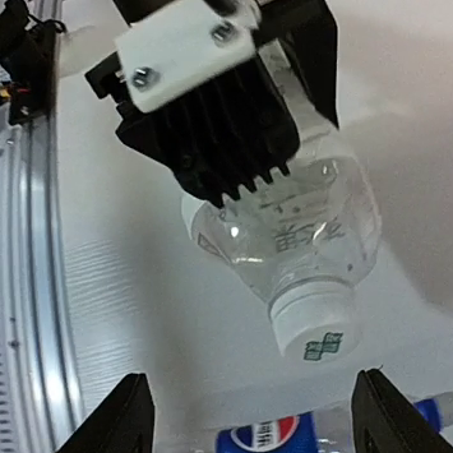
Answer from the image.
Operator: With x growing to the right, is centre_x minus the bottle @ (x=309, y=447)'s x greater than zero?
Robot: no
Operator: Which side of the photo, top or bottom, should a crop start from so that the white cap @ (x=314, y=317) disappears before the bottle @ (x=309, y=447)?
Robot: top
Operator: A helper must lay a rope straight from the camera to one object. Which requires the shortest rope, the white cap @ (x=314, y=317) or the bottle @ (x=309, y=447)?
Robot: the white cap
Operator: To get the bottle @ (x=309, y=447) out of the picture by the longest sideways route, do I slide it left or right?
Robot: left
